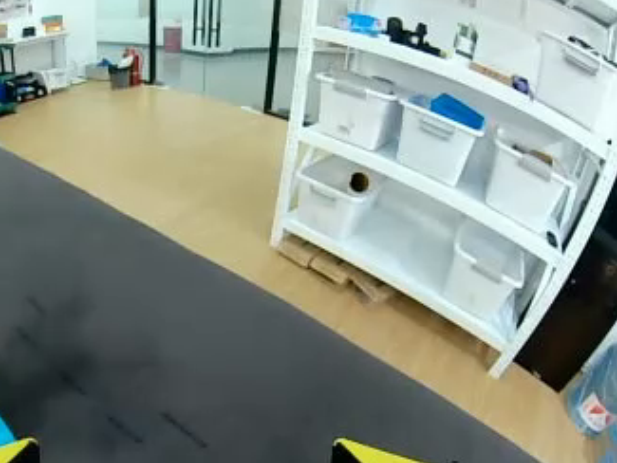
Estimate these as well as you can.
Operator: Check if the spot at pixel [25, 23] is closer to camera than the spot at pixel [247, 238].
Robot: nope
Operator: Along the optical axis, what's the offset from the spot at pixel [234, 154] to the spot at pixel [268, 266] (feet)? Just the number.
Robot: -2.9
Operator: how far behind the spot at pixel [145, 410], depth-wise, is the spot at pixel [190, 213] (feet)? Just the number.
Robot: 5.1
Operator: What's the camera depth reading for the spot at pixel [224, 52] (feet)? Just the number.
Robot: 10.5
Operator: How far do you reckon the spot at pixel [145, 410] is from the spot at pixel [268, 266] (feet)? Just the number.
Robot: 4.4
